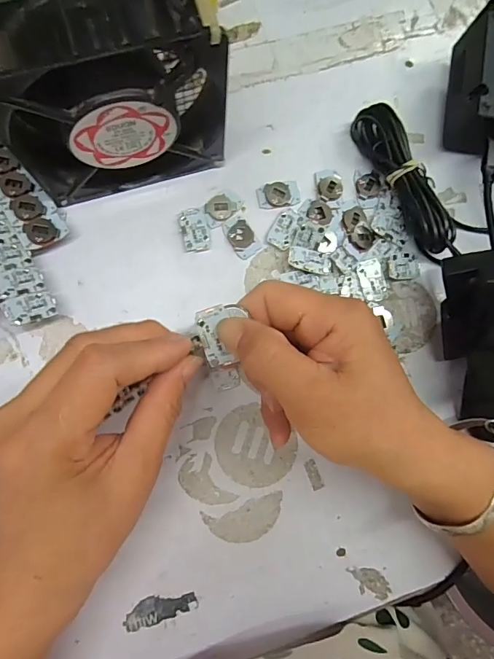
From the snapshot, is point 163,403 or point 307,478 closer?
point 163,403

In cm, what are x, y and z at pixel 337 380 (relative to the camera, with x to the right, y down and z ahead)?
(4.0, 2.3, 18.5)

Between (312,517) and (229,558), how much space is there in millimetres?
61

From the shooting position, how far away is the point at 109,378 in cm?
16.0

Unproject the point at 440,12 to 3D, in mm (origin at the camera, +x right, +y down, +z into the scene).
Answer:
(155, -254, 334)

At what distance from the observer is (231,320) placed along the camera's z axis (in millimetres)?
206

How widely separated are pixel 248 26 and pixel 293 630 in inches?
16.83

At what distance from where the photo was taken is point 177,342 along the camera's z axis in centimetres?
19.2

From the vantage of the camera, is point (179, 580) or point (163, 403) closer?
point (163, 403)

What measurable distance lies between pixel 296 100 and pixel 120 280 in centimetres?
18.7

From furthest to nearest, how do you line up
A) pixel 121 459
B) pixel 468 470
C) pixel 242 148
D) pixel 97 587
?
pixel 242 148 > pixel 97 587 > pixel 468 470 > pixel 121 459

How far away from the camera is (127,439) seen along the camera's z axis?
0.605 ft

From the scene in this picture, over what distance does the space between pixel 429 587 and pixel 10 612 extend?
9.77 inches

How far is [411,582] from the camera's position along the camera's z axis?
27.7 cm

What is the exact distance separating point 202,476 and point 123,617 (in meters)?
0.097

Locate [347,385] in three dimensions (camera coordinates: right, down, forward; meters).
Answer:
(0.044, 0.024, 0.183)

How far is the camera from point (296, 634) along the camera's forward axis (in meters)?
0.267

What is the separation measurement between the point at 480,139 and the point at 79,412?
303mm

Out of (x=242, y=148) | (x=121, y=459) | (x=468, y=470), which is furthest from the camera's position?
(x=242, y=148)

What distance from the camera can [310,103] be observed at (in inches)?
12.28

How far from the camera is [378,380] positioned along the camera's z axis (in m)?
0.186

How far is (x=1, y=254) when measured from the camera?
0.259 metres

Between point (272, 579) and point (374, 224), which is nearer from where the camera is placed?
point (272, 579)
